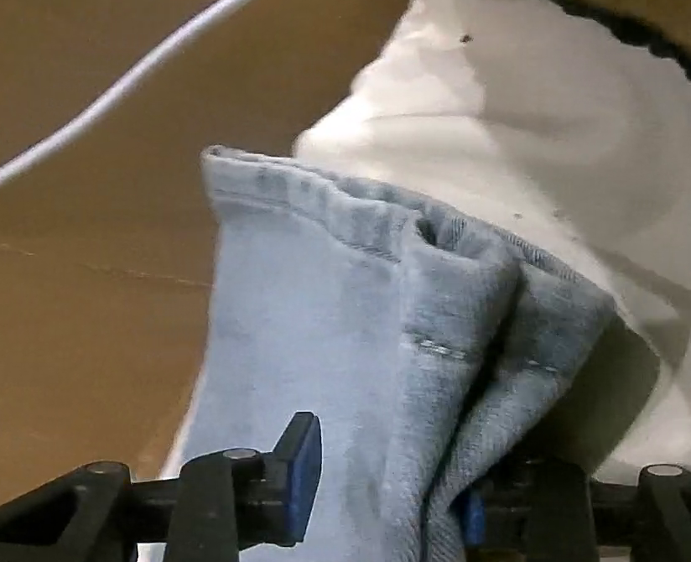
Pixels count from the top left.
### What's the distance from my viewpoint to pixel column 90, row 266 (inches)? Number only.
13.1

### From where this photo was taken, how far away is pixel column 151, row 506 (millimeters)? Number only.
87

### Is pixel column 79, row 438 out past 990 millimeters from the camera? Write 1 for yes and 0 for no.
0

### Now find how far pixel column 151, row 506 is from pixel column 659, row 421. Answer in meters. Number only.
0.094

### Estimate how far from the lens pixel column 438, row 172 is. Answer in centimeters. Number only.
18.4

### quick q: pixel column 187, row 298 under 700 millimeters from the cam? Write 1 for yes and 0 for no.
1

